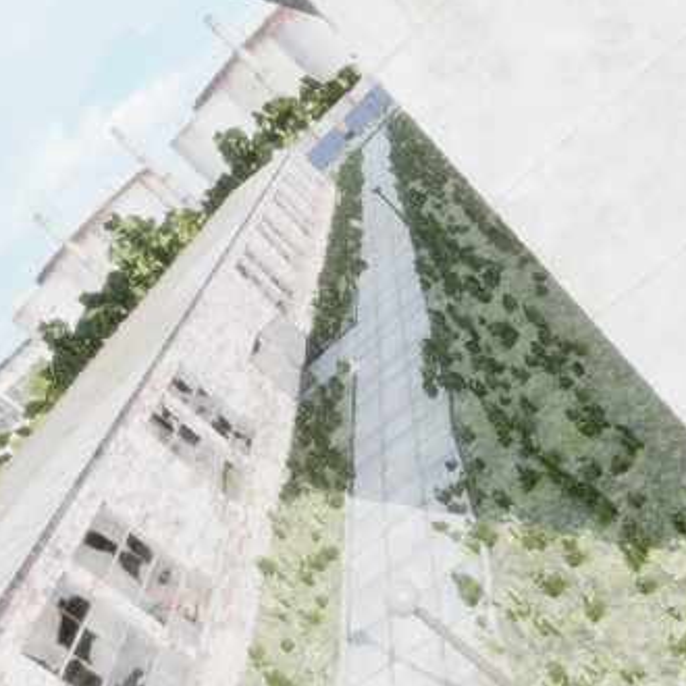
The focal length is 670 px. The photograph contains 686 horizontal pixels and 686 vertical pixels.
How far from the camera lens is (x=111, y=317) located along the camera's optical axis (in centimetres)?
5076

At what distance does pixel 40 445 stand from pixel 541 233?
679 inches

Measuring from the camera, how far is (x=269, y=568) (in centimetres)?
1568

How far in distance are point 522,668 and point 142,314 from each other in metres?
22.4

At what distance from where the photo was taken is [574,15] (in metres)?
4.71

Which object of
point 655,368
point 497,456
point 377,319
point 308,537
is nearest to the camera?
point 655,368

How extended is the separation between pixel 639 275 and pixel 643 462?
5.09m

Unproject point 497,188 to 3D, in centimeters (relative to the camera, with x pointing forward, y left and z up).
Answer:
(526, -123, 124)

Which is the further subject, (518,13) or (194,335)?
(194,335)

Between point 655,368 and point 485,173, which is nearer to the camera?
point 485,173

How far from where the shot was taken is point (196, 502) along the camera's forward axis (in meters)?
15.9

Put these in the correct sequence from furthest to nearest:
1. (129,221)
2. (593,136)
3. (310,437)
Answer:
(129,221) → (310,437) → (593,136)

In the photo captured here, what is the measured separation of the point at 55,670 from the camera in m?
22.1

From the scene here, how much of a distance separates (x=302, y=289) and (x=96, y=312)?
27.5 m

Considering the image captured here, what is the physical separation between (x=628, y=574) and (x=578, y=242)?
5.20 meters

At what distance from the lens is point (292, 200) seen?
136ft

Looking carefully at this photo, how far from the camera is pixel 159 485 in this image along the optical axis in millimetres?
15274

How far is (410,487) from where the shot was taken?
1386cm

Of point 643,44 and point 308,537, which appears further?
point 308,537

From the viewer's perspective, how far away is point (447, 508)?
39.6 feet

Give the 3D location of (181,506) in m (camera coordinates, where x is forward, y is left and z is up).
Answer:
(15.41, 3.70, -3.72)

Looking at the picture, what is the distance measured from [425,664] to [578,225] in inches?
296

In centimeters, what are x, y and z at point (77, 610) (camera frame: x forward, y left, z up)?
(2489, 978, -981)
